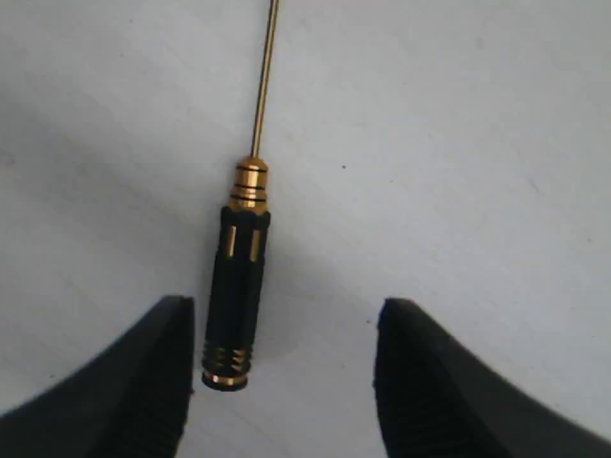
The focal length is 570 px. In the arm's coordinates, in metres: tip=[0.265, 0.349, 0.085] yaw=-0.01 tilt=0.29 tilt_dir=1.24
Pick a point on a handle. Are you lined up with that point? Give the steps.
Handle: at (238, 286)
Where the gripper would land: (259, 260)
Error right in the picture ≈ -0.007 m
Error up in the picture ≈ -0.009 m
Picture right, in the arm's axes = (cos(yaw), sin(yaw)) = (cos(-0.01), sin(-0.01)) = (1.000, -0.010)
Picture up, in the arm's axes = (-sin(yaw), cos(yaw)) = (0.010, 1.000)
Move = error right * picture right + error up * picture up = -0.007 * (1.000, -0.010) + (-0.009) * (0.010, 1.000) = (-0.007, -0.009) m
Target = tip + move = (0.265, 0.349) + (-0.007, -0.009) = (0.258, 0.340) m
Distance to move = sqrt((-0.007)^2 + (-0.009)^2) = 0.011 m
Lined up (within 0.02 m)? 0.011 < 0.02, so yes
